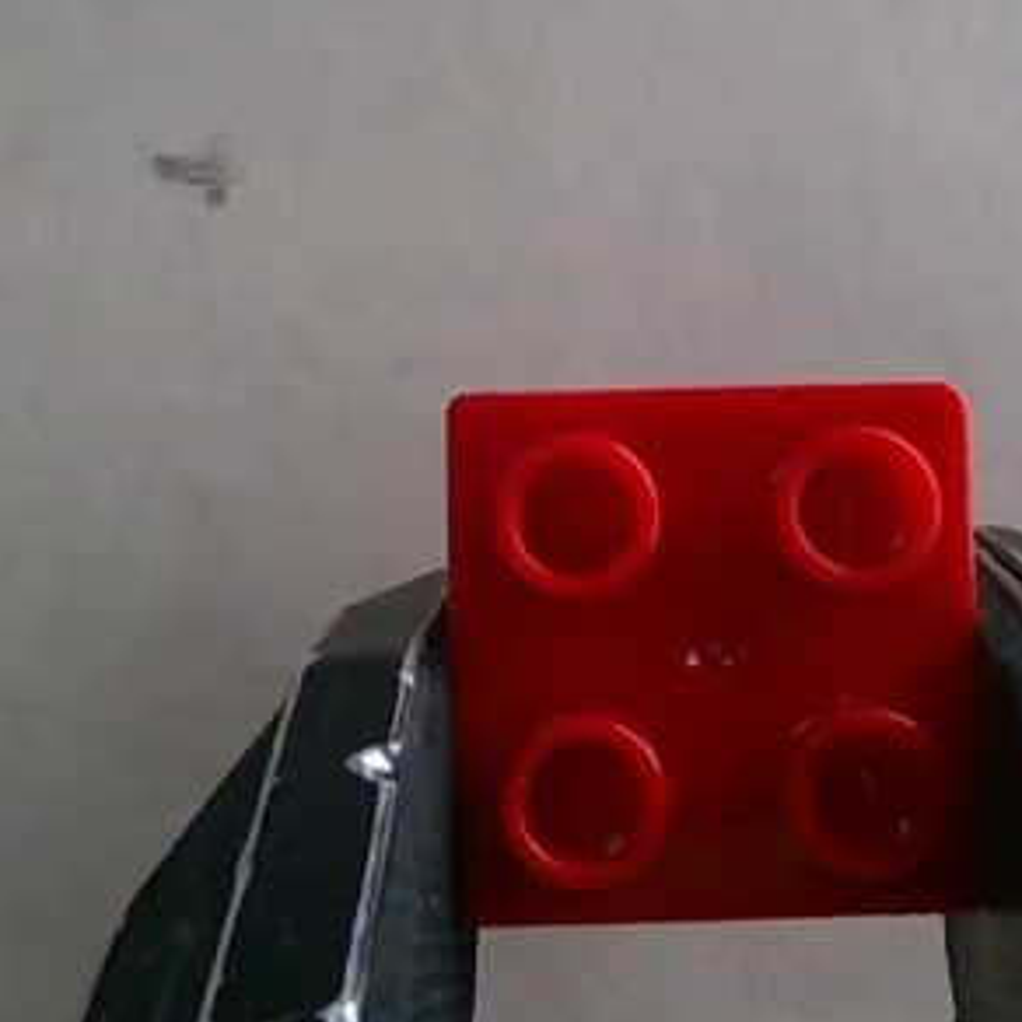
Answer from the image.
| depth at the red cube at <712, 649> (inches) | 3.1 |
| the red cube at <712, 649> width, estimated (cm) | 3.0 |
